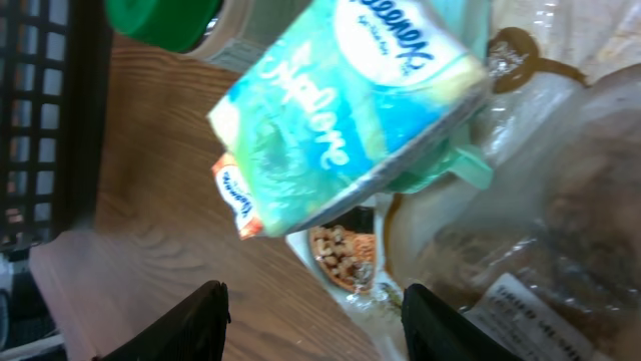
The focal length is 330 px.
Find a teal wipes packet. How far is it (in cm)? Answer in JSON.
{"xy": [366, 84], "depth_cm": 8.3}
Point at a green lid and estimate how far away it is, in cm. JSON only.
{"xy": [165, 23], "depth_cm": 12.9}
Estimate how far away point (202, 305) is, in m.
0.076
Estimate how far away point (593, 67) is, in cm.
10.3
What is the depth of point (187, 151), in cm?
26.2
